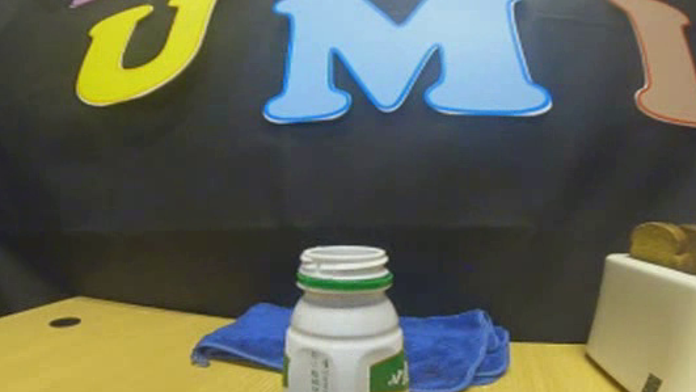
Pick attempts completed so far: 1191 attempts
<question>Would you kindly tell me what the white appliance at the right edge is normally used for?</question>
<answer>Toasting bread</answer>
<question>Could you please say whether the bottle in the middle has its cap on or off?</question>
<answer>Its cap is off</answer>
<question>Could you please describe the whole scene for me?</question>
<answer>Several items sit on a light wooden tabletop, including a white bottle in front of a blue cloth and a white toaster with bread at the right edge. Behind them is a dark backdrop decorated with large, colourful letters.</answer>
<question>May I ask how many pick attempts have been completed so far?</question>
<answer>1191 attempts</answer>
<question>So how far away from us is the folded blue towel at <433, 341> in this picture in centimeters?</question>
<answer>39.7cm</answer>
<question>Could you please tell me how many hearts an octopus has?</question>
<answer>An octopus has three hearts.</answer>
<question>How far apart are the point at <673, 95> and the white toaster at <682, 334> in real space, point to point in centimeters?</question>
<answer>38.7cm</answer>
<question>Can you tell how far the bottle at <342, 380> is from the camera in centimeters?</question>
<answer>17.1cm</answer>
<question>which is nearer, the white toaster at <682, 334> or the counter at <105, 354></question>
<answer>The white toaster</answer>
